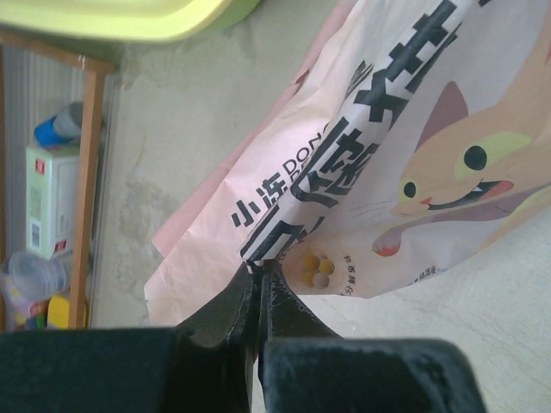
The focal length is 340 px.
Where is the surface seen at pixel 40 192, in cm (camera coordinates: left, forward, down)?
(23.0, 31.7, -1.6)

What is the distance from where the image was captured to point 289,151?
15.1 cm

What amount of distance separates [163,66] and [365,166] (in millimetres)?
259

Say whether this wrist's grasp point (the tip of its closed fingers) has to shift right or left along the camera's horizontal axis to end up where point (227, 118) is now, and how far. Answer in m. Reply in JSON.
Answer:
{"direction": "left", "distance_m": 0.036}

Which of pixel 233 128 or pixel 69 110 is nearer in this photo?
pixel 233 128

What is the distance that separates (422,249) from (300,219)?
0.085m

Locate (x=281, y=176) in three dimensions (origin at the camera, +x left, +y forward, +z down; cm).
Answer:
(-0.1, 15.1, -1.5)

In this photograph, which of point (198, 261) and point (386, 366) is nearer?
point (386, 366)

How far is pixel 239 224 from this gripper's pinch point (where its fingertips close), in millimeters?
21

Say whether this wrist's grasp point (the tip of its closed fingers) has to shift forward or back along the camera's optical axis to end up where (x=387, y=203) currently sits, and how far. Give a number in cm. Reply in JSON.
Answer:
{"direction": "back", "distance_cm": 2.3}

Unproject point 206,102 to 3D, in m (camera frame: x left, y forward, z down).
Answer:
(0.064, 0.289, -0.092)

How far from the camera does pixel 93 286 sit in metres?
0.402

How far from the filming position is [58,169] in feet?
1.019

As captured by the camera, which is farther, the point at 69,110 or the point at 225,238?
the point at 69,110

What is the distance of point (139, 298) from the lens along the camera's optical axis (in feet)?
1.241

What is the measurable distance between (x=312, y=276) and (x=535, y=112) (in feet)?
0.333

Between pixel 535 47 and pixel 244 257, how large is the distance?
11.5 cm

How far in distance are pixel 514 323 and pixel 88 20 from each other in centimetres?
34.6

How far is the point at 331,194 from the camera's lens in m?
0.113

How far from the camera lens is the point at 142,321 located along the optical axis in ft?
1.258

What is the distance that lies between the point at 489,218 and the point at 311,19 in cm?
18.0

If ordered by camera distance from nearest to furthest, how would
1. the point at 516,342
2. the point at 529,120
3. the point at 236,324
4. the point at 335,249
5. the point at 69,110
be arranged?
the point at 236,324 < the point at 529,120 < the point at 335,249 < the point at 516,342 < the point at 69,110

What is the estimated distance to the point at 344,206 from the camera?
123 millimetres

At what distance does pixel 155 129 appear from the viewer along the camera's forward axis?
318mm

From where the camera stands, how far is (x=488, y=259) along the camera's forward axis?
224mm

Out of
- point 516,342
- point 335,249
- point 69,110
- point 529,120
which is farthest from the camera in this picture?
point 69,110

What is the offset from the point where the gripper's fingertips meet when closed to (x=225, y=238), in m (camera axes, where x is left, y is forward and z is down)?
(0.017, 0.009, -0.011)
